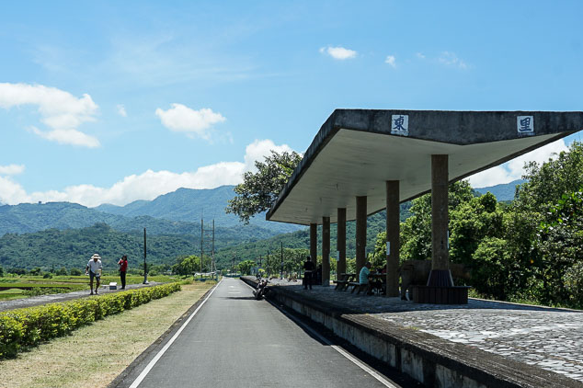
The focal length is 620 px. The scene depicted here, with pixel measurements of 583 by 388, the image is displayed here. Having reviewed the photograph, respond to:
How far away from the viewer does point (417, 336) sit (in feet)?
32.8

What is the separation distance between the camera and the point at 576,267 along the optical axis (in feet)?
64.5

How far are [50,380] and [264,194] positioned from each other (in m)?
38.3

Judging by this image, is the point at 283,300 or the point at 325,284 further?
the point at 325,284

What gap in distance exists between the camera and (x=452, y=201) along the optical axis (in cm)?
6159

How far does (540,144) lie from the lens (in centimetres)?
1907

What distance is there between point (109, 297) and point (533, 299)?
16.1 meters

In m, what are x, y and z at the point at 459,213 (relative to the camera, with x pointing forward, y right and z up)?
(33.49, 8.95, -1.13)

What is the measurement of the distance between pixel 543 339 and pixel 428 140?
26.5ft

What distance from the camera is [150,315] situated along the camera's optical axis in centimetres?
2152

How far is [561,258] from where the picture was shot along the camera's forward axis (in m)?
22.0

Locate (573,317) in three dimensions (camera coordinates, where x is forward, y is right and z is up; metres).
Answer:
(14.02, 6.35, -2.82)

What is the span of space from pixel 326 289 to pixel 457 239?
25.5ft

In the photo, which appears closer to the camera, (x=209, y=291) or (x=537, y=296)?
(x=537, y=296)

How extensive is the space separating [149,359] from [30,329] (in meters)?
2.91

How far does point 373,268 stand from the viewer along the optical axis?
1931 inches

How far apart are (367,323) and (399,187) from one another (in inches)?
677

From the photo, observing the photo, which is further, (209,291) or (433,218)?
(209,291)

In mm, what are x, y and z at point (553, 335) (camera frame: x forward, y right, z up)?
(10527, 4440, -2418)

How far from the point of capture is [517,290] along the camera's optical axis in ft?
85.5

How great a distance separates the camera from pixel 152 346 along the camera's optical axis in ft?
42.4

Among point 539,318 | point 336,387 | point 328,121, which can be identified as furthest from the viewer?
point 328,121

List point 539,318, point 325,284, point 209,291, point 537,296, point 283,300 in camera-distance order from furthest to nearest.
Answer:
point 209,291 > point 325,284 > point 283,300 > point 537,296 > point 539,318
